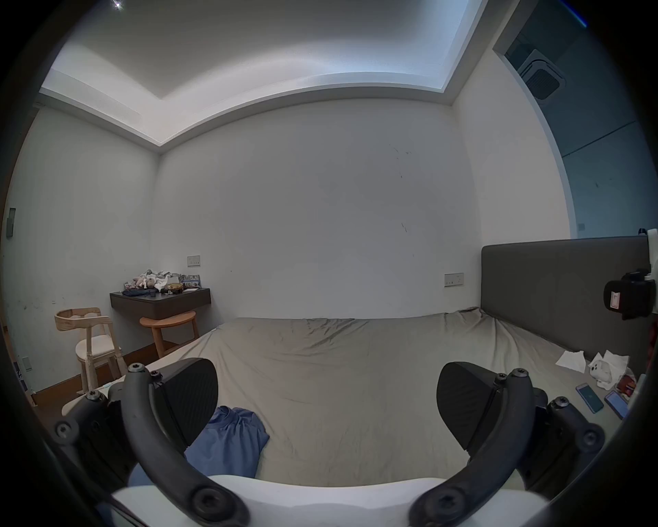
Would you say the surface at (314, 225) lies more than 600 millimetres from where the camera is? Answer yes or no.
Yes
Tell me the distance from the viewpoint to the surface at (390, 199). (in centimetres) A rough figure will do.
132 centimetres
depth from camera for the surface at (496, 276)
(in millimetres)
1020 millimetres
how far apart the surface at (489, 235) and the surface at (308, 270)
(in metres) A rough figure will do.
1.41 metres
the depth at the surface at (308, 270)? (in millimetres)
1401 millimetres
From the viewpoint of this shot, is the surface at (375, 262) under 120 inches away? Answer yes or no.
Yes
